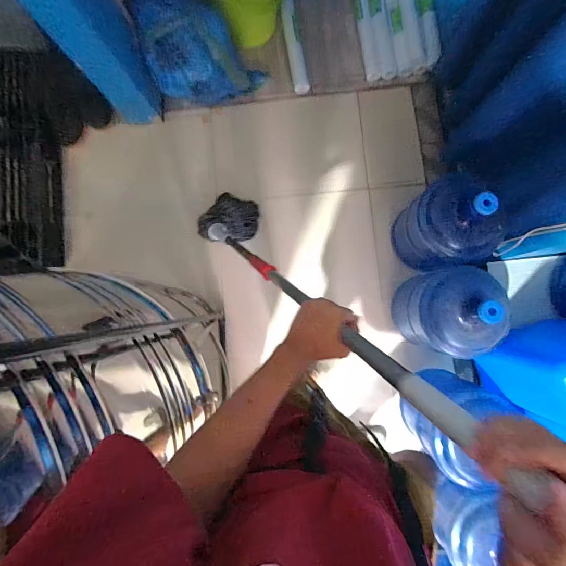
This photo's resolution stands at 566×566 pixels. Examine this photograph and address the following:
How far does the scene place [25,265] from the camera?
126.5cm

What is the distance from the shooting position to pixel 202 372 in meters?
0.87

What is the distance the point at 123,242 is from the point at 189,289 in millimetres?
305

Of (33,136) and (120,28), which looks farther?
(33,136)

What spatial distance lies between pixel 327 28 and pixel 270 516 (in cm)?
157.5

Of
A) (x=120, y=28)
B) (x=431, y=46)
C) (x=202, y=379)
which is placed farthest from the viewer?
(x=431, y=46)

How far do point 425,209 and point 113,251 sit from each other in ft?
3.58

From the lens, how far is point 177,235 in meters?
1.34

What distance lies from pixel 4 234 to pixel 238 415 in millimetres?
1273

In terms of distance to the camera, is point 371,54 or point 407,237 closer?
point 407,237

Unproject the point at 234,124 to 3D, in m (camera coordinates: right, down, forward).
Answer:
(-0.185, -0.613, 1.327)

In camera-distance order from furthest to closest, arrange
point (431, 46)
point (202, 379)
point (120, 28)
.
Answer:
point (431, 46) > point (120, 28) > point (202, 379)

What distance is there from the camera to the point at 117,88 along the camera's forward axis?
1.19 metres

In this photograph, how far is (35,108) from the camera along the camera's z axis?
4.164 feet

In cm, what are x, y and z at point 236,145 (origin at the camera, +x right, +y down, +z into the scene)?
(-18.1, -53.7, 134.3)

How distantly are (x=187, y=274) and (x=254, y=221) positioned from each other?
0.32m

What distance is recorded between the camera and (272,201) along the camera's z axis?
1274mm

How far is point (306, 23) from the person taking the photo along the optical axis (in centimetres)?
132.2

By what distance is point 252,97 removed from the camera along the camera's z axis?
4.283 ft

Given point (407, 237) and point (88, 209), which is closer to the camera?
point (407, 237)

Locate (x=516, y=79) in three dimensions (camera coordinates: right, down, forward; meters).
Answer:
(0.584, -0.509, 0.828)

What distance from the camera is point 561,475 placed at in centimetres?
23.3

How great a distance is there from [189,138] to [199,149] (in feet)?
0.19
